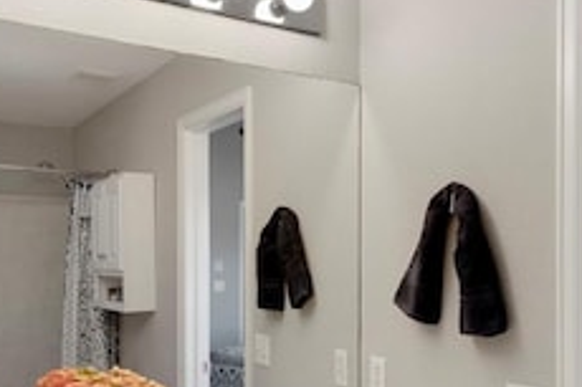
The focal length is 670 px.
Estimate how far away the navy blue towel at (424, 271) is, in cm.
165.1
